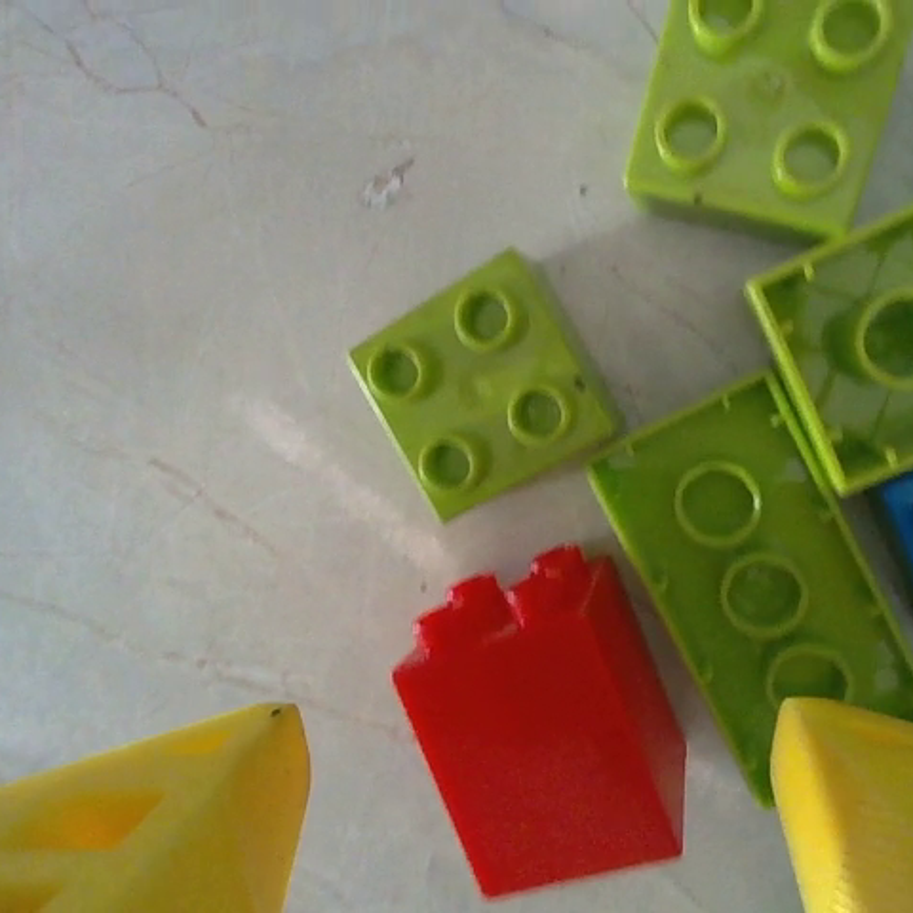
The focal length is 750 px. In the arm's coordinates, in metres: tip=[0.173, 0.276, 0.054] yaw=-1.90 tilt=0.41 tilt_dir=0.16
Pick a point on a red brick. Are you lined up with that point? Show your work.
Red brick: at (544, 761)
Going straight down, the gripper lands at: (554, 699)
Gap right in the image ≈ -0.001 m
Gap up in the image ≈ -0.009 m
Image right, in the arm's axes = (cos(yaw), sin(yaw)) = (cos(-1.90), sin(-1.90)) = (-0.323, -0.946)
Image up, in the arm's axes = (-sin(yaw), cos(yaw)) = (0.946, -0.323)
Move = gap right * image right + gap up * image up = -0.001 * (-0.323, -0.946) + (-0.009) * (0.946, -0.323) = (-0.008, 0.004) m
Target = tip + move = (0.173, 0.276) + (-0.008, 0.004) = (0.165, 0.280) m
Length of the move = sqrt((-0.008)^2 + 0.004^2) = 0.009 m
Lined up (within 0.02 m)? 0.009 < 0.02, so yes
